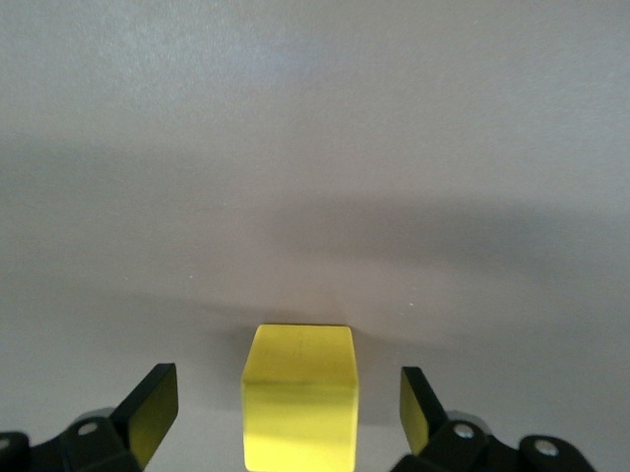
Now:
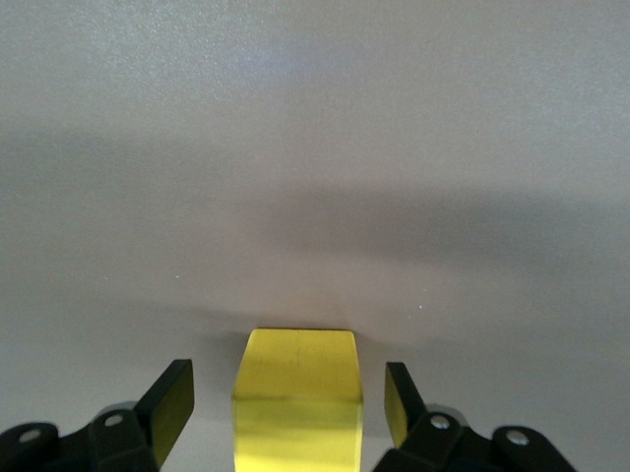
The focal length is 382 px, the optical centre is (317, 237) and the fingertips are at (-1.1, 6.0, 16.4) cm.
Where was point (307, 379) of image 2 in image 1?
[309, 367]
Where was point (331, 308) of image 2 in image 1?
[330, 305]
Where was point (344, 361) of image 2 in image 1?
[341, 352]
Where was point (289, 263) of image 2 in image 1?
[292, 264]
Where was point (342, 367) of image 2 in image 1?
[340, 356]
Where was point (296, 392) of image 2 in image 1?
[299, 378]
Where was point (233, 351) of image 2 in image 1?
[241, 344]
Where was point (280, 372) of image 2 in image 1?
[284, 361]
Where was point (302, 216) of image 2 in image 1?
[304, 222]
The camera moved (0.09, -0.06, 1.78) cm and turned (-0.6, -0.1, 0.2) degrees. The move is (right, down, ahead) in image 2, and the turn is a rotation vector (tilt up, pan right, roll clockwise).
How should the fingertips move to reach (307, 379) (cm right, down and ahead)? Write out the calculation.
In image 1: (309, 367)
Lens distortion: small
With the camera's turn undone = (309, 367) rotated by (0.6, 0.1, -0.2) degrees = (310, 363)
Disparity in y = 363 - 379 = -16 px
Pixels from centre = 363 - 237 = 126 px
Depth = (focal length * move down - pixels from centre * move ahead) / disparity = (382 * (-0.06) - 126 * 1.78) / (-16) = (-22.92 - 224.28) / (-16) = -247.2 / (-16) = 15.4 cm
Right of the camera = (x - centre x) * depth / focal length = (307 - 317) * 15.4 / 382 = -0.4 cm
Down from the camera = (y - centre y) * depth / focal length = (379 - 237) * 15.4 / 382 = 5.7 cm
Offset = (right, down, depth) - fingertips = (-0.4, 5.7, 15.4) - (-1.1, 6.0, 16.4) = (0.7, -0.3, -1.0) cm
Between the fingers? yes
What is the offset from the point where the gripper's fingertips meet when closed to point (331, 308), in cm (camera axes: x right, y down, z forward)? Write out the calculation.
In image 1: (330, 305)
Lens distortion: small
With the camera's turn undone = (330, 305) rotated by (0.6, 0.1, -0.2) degrees = (331, 301)
Disparity in y = 301 - 308 = -7 px, too small to triangulate
Depth by eye ≈ 18.2 cm
Right of the camera = (x - centre x) * depth / focal length = (331 - 317) * 18.2 / 382 = 0.7 cm
Down from the camera = (y - centre y) * depth / focal length = (308 - 237) * 18.2 / 382 = 3.4 cm
Offset = (right, down, depth) - fingertips = (0.7, 3.4, 18.2) - (-1.1, 6.0, 16.4) = (1.8, -2.6, 1.8) cm
Between the fingers? no
